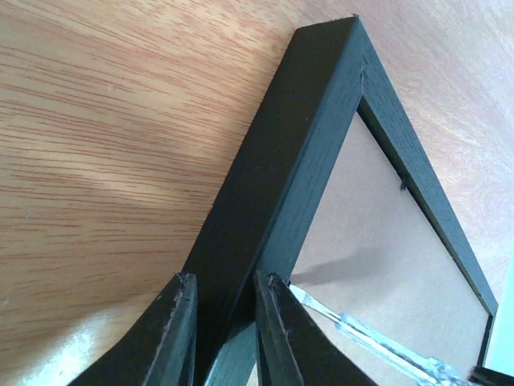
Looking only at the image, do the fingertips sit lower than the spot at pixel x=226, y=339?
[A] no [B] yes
[A]

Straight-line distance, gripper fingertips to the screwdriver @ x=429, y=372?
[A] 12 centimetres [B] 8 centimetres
[B]

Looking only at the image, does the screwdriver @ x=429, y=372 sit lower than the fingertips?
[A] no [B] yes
[B]

